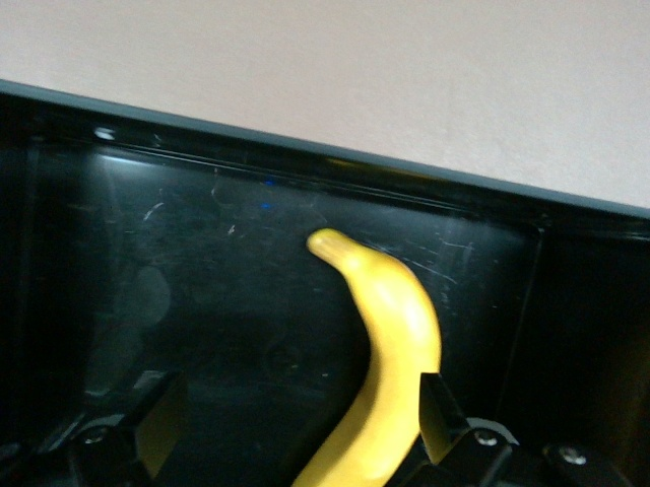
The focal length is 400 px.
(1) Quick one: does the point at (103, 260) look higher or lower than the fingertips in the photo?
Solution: higher
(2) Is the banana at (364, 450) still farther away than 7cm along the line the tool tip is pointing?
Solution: no
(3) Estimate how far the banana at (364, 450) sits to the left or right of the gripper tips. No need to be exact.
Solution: right by 3cm
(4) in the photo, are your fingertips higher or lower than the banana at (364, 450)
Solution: higher
